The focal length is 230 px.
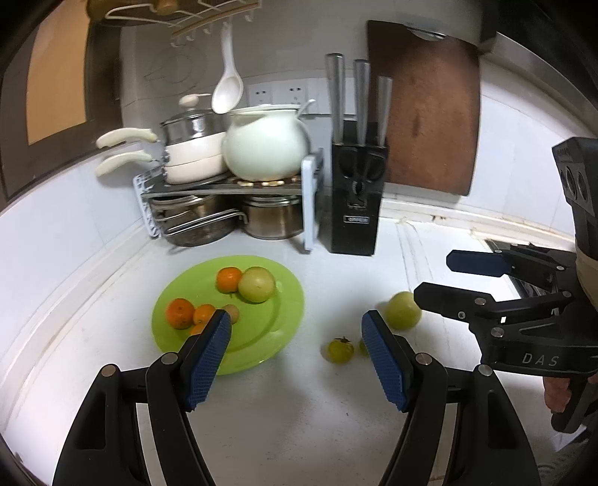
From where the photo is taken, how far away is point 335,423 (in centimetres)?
17.8

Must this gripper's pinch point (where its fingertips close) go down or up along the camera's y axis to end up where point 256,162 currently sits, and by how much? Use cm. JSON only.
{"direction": "up", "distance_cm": 17.7}

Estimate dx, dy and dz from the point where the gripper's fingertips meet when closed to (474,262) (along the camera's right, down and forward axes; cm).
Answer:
(14.3, -2.7, 1.3)

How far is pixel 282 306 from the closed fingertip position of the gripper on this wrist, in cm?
17.5

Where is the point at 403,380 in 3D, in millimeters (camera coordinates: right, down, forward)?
(37, 44, 65)

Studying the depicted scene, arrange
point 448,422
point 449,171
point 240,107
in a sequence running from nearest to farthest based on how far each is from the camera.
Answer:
point 448,422
point 449,171
point 240,107

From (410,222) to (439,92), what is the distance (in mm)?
327

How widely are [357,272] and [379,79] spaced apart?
0.959 ft

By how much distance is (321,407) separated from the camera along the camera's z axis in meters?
0.194

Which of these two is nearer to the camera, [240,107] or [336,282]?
[336,282]

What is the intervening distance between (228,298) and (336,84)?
33.2cm

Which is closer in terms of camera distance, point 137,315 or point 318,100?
point 137,315

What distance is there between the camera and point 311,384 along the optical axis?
0.716 ft

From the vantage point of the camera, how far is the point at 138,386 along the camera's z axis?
2.34 inches

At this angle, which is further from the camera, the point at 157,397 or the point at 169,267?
the point at 169,267

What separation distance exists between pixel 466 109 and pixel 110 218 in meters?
0.814

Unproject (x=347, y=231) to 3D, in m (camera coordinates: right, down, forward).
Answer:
(0.088, -0.038, 0.392)

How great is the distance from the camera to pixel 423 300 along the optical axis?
0.126 metres

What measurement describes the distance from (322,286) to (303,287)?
0.029 meters

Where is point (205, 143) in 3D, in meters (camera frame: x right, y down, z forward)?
(-0.177, -0.212, 0.385)

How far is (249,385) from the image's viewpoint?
21.8cm

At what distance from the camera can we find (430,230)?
1.575 feet

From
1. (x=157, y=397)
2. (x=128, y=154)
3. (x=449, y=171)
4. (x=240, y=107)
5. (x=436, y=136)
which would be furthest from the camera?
(x=240, y=107)

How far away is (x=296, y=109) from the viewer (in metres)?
0.325

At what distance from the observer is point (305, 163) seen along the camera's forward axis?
31.9cm

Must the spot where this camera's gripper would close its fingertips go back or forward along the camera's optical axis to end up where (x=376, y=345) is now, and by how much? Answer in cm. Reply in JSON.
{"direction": "back", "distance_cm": 3.7}

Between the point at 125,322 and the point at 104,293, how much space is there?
0.406ft
